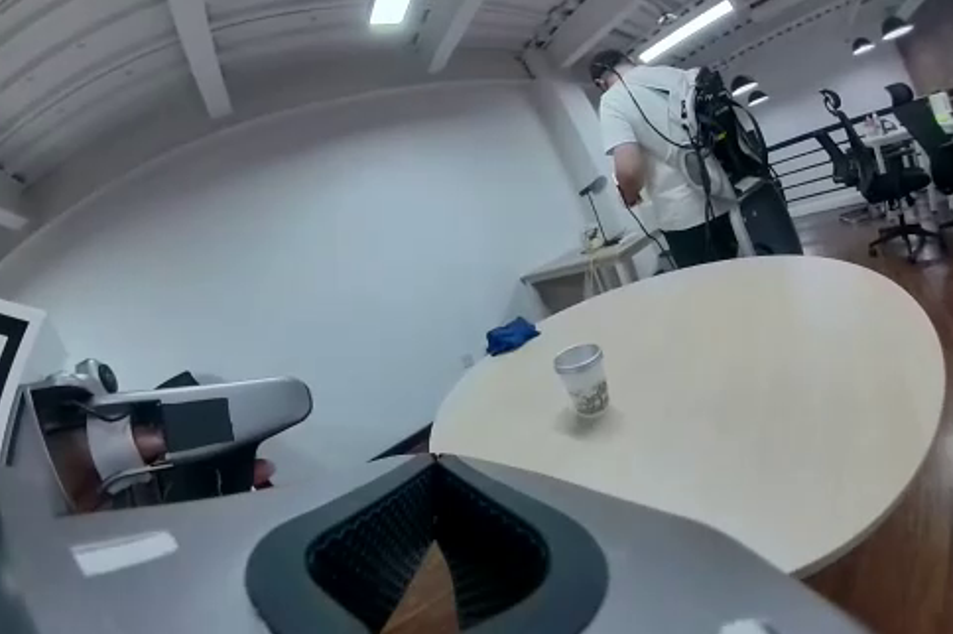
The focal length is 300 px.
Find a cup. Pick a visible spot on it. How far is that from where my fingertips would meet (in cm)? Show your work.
Where the fingertips would meet: pixel (425, 457), depth: about 10.7 cm
Cup: pixel (581, 380), depth: about 37.9 cm
Forward = object depth - fingertip depth = 37.9 - 10.7 = 27.2 cm
Right of the fingertips: about 19.5 cm
Down from the fingertips: about 3.2 cm
Total distance = sqrt(forward^2 + right^2 + down^2) = sqrt(27.2^2 + 19.5^2 + 3.2^2) = 33.6 cm
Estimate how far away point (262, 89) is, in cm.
154.1
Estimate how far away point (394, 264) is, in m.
1.970
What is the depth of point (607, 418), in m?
0.378
